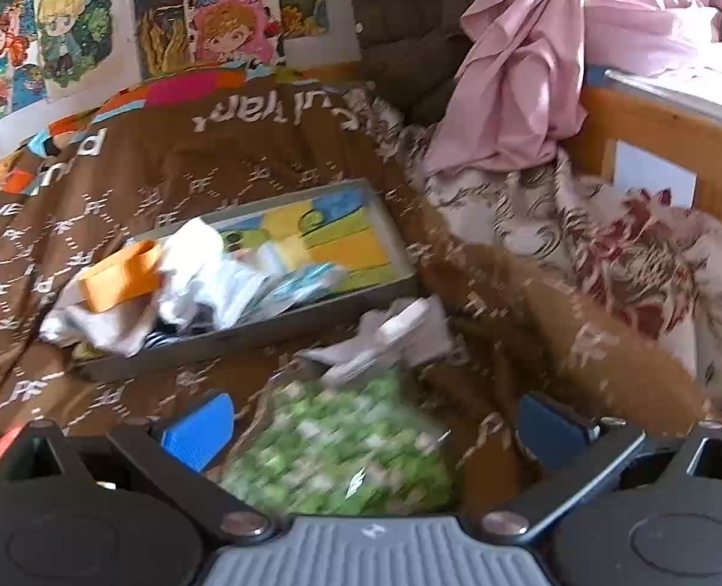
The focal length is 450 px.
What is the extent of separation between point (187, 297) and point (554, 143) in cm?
43.1

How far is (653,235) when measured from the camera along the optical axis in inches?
11.19

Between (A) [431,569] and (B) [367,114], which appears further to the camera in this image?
(B) [367,114]

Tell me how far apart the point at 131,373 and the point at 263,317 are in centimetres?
15.1

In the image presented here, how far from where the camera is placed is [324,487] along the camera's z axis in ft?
0.781

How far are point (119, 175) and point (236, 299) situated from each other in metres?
0.420

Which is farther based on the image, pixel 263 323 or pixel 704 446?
pixel 263 323

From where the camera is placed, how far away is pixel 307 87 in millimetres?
718

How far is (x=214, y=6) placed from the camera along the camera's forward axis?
951 mm

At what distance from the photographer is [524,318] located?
315 millimetres

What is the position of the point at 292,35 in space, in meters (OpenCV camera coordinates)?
(-0.187, -0.685, 1.036)

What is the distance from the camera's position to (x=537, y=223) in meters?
0.402

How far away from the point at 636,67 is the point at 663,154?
5.68 inches

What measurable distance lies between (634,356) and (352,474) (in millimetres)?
174

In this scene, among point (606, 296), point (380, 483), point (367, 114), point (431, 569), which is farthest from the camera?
point (367, 114)

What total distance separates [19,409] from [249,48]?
1033 millimetres

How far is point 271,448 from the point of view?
26.9 cm

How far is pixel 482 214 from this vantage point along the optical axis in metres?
0.485

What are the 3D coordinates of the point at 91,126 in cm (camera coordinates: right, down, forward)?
(-53.2, -32.1, 71.2)

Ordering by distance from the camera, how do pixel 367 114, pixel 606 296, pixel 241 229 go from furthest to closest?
pixel 367 114
pixel 241 229
pixel 606 296

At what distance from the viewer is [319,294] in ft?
1.402

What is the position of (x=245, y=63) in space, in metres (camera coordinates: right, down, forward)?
(-0.248, -0.483, 0.831)

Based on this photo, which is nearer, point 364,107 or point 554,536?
point 554,536
